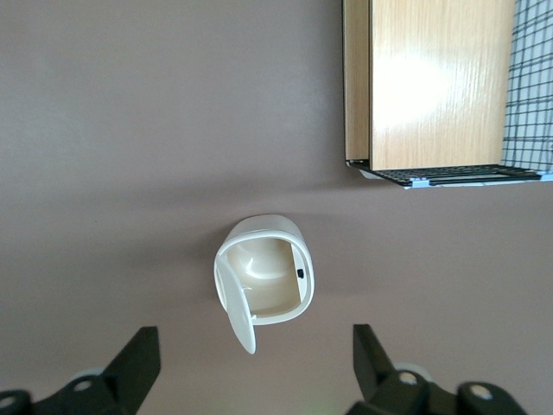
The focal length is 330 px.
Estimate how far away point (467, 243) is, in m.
0.59
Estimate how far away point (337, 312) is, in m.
0.61
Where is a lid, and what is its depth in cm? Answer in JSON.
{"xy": [235, 307], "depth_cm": 42.5}
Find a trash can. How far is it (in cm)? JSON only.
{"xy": [275, 276], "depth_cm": 52.4}
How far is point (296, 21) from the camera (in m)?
0.51
